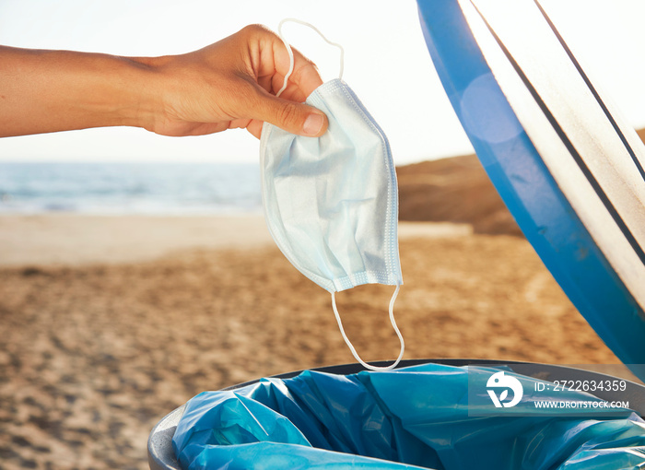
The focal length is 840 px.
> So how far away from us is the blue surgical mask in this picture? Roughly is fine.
64 centimeters
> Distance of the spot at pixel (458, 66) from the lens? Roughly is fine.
56 centimeters
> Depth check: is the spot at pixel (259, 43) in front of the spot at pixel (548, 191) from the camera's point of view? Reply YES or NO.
NO
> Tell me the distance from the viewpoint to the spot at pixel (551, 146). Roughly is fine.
56 centimeters
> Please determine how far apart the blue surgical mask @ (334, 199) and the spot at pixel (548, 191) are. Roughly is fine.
16 centimeters
